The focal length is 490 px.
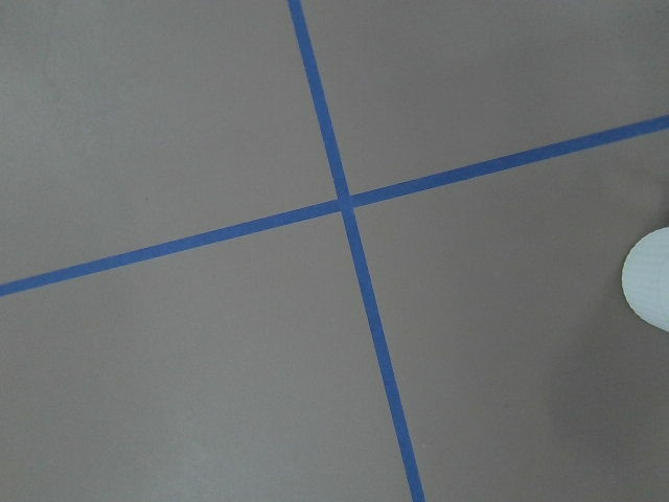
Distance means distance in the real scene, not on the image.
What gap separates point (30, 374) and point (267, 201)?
25.6 cm

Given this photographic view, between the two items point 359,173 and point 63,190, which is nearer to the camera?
point 359,173

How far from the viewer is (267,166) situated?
38.9cm

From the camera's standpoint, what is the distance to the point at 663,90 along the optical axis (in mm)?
355

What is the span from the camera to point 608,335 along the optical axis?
0.367m

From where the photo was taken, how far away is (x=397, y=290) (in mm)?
382

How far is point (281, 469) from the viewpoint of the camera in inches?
15.68

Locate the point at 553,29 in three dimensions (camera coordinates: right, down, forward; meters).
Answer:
(0.163, -0.167, 0.362)

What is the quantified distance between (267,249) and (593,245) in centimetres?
25.0

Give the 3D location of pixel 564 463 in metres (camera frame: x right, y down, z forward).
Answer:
(0.178, 0.162, 0.375)

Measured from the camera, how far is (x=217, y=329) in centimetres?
39.9

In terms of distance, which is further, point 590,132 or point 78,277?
point 78,277

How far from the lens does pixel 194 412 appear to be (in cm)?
40.4

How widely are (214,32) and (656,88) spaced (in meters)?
0.339

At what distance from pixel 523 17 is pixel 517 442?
0.325 meters

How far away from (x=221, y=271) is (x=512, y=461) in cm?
27.5

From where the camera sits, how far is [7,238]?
1.361 ft

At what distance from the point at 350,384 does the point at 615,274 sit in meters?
0.218

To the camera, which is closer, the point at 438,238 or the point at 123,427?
the point at 438,238

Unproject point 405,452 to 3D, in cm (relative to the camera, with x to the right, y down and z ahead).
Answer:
(5.6, 15.8, 38.8)

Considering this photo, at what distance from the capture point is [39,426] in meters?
0.419
